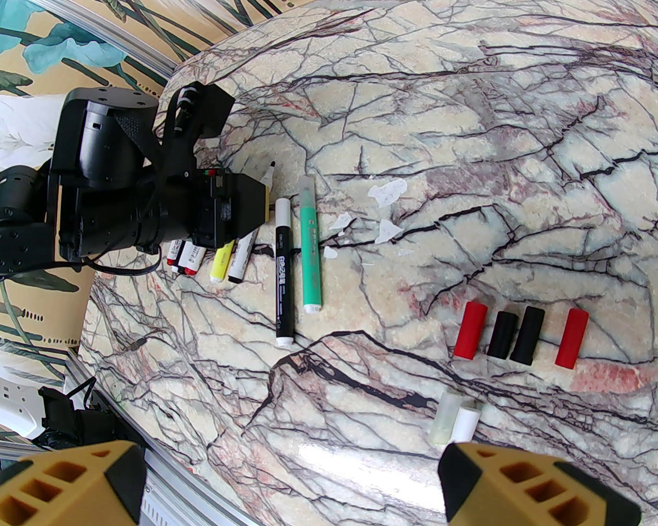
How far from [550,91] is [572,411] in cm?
25.7

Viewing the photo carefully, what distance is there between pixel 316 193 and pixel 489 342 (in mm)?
211

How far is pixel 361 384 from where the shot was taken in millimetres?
267

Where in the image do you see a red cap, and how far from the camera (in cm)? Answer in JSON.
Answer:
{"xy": [470, 329], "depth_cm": 22.2}

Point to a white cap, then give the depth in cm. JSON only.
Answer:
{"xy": [467, 423], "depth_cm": 20.4}

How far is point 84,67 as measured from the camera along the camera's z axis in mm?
561

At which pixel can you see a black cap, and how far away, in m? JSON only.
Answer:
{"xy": [502, 335], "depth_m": 0.211}

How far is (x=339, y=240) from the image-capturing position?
1.034 feet

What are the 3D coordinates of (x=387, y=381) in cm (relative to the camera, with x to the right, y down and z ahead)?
(4.5, 8.8, 25.7)

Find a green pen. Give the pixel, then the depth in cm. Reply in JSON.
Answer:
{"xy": [309, 252], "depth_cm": 31.4}

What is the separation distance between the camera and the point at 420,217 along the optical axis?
27.9 cm

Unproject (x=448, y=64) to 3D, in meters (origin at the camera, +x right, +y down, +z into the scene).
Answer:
(0.125, -0.198, 0.301)

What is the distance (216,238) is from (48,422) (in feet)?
1.11

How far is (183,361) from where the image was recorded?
383 mm

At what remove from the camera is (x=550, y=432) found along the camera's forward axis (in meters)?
0.18

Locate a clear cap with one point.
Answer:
(445,418)

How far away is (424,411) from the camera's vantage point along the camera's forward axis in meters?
0.23

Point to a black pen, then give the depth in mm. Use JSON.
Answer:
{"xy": [284, 273], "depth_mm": 320}

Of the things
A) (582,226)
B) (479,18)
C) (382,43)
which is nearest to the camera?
(582,226)

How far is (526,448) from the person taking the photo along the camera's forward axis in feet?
0.61

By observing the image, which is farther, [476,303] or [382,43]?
[382,43]

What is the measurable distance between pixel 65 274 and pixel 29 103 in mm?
395

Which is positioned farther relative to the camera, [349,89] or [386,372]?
[349,89]
